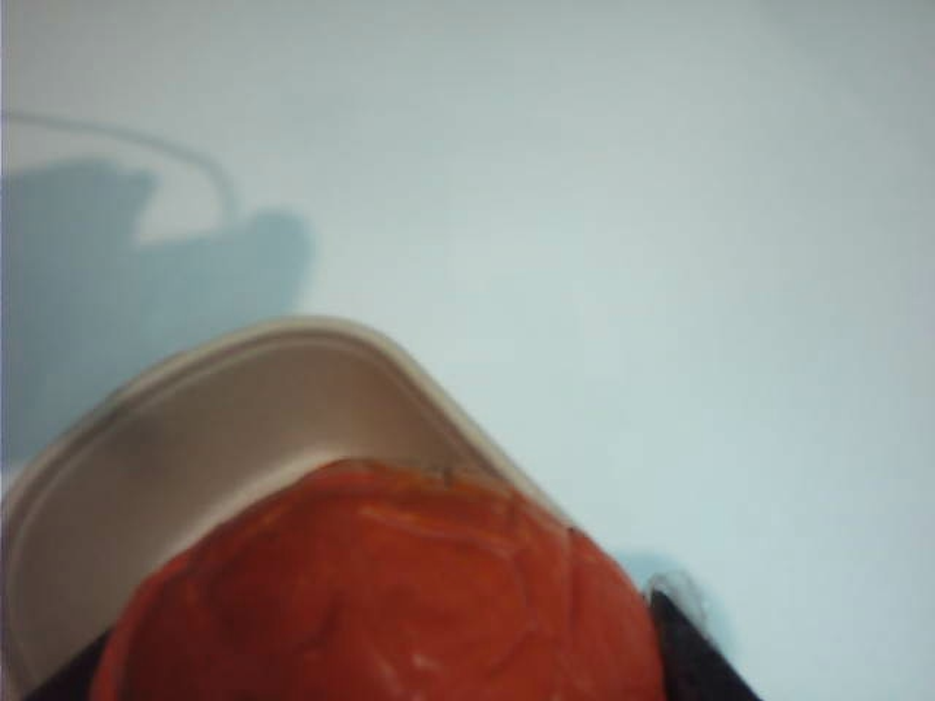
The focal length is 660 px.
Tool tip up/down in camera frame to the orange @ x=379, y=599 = Up
